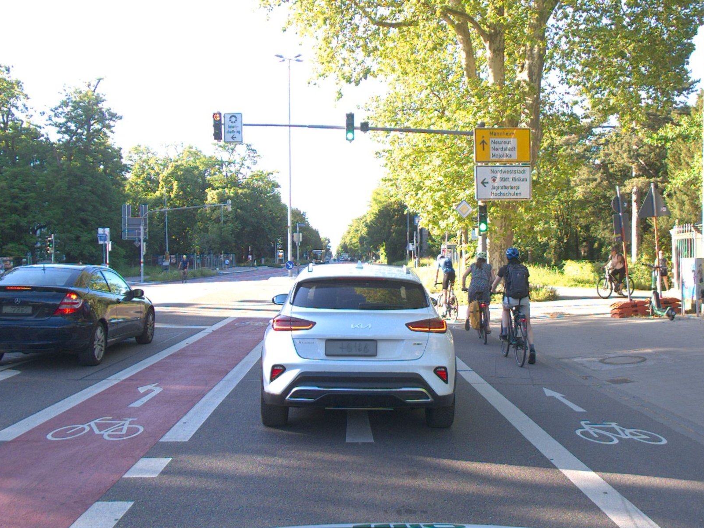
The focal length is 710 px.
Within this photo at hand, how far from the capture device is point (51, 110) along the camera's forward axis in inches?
2427

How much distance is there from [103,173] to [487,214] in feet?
164

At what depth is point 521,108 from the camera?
82.1ft

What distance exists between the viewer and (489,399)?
803 cm

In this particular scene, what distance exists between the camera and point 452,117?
74.4 feet

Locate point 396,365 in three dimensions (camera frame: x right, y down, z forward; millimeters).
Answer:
(373, 812, 5968)

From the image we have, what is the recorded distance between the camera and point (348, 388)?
5959 mm

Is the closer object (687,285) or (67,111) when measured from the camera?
(687,285)

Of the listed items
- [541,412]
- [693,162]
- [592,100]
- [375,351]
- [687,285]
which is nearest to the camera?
[375,351]

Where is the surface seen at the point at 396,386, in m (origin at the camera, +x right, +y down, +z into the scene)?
(0.37, 0.98, 5.96)

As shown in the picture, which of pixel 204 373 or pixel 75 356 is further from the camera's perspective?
pixel 75 356

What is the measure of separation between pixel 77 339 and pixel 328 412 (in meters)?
5.14

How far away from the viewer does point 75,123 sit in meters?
60.9

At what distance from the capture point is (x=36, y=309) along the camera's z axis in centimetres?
950

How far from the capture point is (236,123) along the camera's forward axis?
74.3 feet

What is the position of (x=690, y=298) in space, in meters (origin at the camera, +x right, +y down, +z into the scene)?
(8.39, 0.82, 17.38)

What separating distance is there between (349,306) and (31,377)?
5305 mm

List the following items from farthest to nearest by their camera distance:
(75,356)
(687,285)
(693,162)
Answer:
(693,162) > (687,285) > (75,356)

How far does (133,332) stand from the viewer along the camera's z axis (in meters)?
12.2

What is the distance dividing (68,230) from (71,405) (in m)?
59.1

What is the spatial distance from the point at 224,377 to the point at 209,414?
2216 millimetres

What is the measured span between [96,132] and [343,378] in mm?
64753

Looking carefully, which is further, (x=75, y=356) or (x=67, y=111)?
(x=67, y=111)
